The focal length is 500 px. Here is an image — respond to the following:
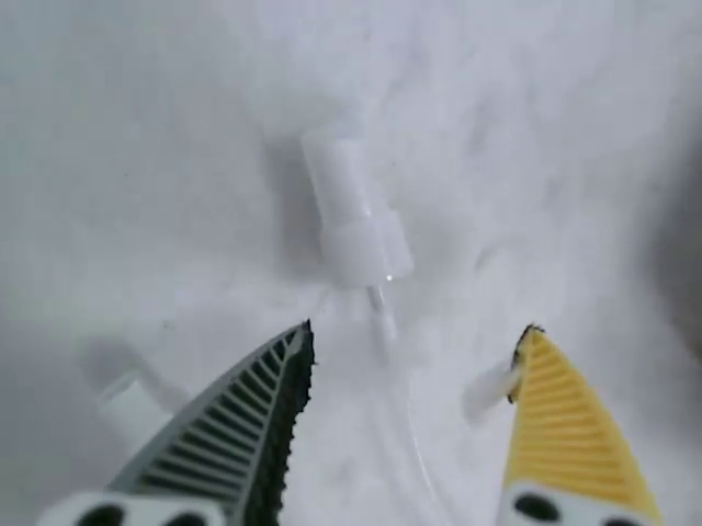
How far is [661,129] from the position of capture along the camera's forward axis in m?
0.132

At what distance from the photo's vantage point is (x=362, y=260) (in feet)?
0.454

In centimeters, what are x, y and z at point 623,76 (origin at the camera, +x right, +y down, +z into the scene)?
(7.3, -4.7, 12.9)

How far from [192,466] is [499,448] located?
0.103 meters

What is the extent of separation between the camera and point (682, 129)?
0.132 metres

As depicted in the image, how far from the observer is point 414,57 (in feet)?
0.420

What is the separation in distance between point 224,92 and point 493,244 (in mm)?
83

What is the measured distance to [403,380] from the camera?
0.147 m

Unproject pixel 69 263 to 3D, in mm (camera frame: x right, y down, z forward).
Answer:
(-76, 1, 140)

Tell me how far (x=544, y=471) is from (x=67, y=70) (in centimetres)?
14.1

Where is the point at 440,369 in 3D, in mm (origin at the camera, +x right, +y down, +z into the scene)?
(29, 32, 146)

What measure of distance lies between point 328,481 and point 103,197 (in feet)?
0.350

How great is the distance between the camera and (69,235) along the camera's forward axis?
138mm

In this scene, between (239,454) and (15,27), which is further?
(15,27)

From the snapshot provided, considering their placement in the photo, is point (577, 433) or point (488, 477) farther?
point (488, 477)

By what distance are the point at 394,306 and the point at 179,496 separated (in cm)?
7.9

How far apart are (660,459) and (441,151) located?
4.61 inches

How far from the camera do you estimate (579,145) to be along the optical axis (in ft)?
0.434

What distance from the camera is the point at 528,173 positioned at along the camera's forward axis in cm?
13.4

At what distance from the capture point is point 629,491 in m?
0.078
